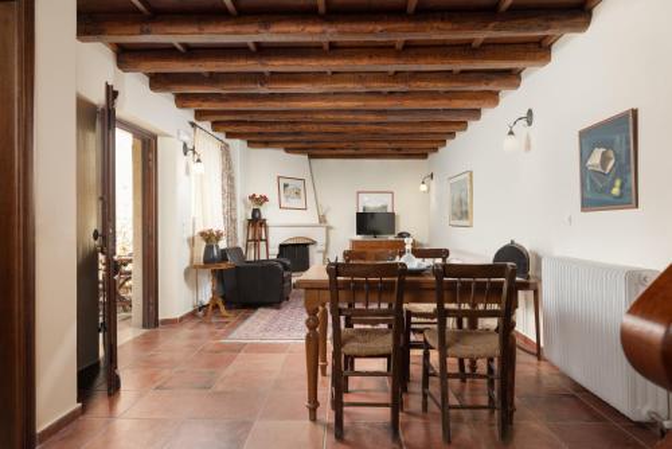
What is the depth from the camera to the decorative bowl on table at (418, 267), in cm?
265.1
